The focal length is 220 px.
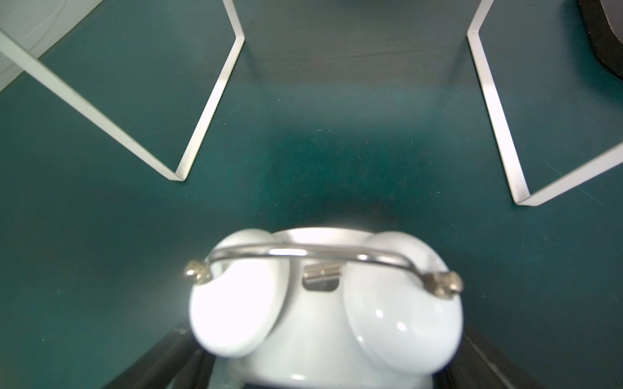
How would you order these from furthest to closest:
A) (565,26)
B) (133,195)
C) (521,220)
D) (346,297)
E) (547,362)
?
1. (565,26)
2. (133,195)
3. (521,220)
4. (547,362)
5. (346,297)

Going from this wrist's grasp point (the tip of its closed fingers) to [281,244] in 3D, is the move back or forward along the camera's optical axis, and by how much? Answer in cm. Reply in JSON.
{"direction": "back", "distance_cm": 2.6}

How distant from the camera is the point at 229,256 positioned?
0.067 metres

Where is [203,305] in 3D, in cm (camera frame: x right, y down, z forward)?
(-3.2, 3.1, 6.3)

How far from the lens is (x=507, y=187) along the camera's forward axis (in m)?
0.176

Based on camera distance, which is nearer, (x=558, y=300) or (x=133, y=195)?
(x=558, y=300)

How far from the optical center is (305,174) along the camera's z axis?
199 mm

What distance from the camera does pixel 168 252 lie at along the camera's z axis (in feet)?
0.586

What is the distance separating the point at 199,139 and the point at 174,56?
16.0 cm

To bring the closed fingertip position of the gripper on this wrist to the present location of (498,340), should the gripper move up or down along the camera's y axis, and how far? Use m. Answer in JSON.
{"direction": "down", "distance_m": 0.036}

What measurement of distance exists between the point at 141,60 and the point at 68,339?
0.312 meters

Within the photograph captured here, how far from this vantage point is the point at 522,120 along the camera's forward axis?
0.660 ft

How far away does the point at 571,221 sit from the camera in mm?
161

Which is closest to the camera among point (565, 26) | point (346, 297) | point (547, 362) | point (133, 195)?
point (346, 297)

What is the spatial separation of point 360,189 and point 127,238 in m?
0.205

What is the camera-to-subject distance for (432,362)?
0.056 m

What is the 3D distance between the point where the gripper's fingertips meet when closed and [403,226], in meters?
0.104

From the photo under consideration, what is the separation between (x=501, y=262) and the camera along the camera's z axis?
0.505 ft

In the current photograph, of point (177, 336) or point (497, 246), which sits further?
point (497, 246)

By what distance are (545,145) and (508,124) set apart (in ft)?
0.104

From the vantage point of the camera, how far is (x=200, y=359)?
70 mm

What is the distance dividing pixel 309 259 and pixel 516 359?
157 millimetres

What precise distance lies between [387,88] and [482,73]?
98mm

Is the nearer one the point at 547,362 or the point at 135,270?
the point at 547,362

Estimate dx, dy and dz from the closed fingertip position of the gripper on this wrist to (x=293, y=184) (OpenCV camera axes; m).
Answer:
(-0.024, -0.057, 0.102)

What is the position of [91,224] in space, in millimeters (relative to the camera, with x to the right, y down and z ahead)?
(-201, 28, 195)

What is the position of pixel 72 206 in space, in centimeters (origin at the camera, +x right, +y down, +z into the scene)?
(-22.9, 1.3, 20.6)
